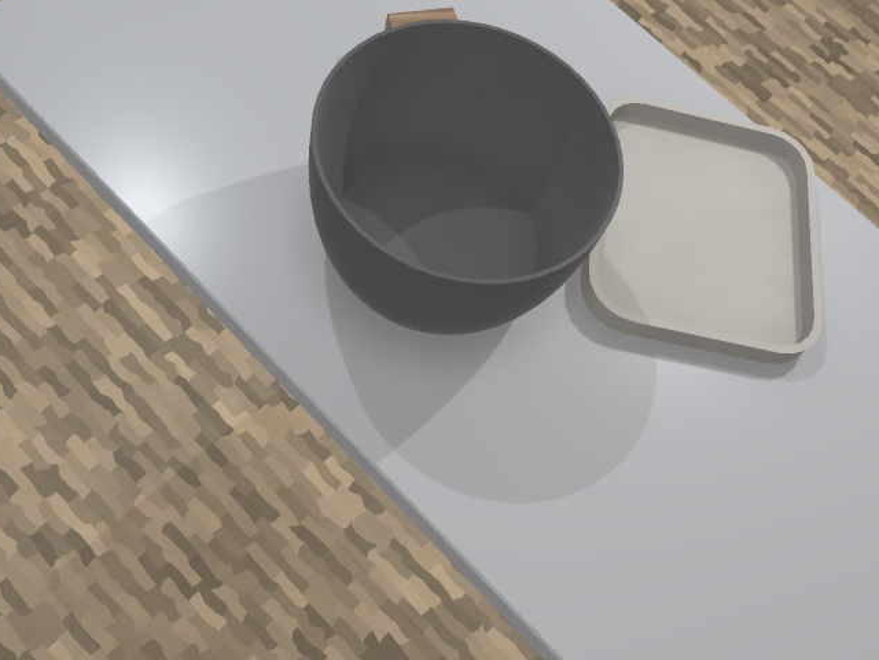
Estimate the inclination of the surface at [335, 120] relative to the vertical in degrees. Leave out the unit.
7

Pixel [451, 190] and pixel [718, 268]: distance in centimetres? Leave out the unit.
24

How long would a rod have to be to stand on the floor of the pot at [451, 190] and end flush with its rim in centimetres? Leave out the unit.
13

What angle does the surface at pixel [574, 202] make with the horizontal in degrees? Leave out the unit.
79

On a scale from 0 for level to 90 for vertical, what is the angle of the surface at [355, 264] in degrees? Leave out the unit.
86

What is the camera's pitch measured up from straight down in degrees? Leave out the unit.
28

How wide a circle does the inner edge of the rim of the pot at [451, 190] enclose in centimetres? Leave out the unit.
22

